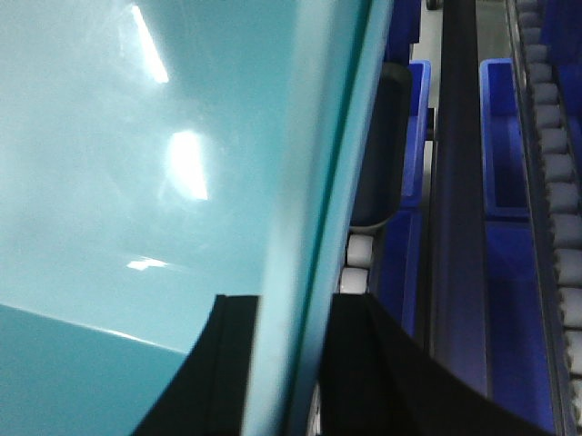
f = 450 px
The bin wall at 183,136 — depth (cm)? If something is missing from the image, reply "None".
Roughly 20.1 centimetres.

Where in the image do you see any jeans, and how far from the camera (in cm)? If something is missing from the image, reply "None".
None

